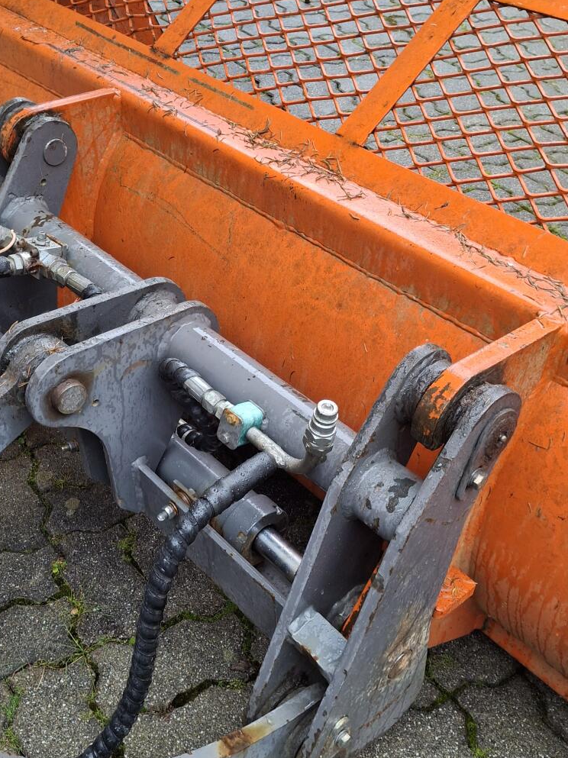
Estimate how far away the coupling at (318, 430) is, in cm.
81.2
